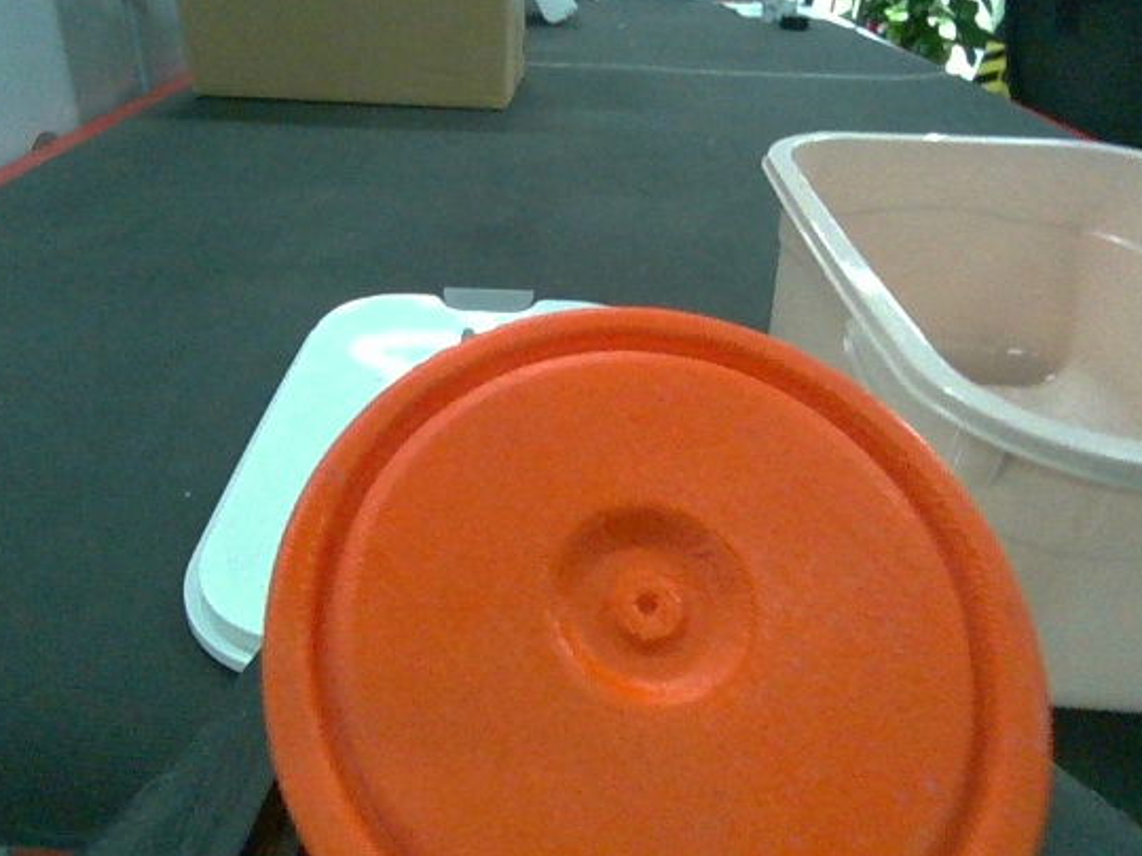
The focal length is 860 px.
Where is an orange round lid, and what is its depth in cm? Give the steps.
Pixel: (633, 601)
Edges: (271, 591), (1018, 591)
Size in the image = 1018 - 271 = 747 px
True size ≈ 5.6 cm
Distance from the camera = focal length · true size / size in the image = 860 · 5.6 / 747 = 6.4 cm
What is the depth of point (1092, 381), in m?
0.506
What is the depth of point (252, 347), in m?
0.598
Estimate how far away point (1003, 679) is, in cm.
6.1
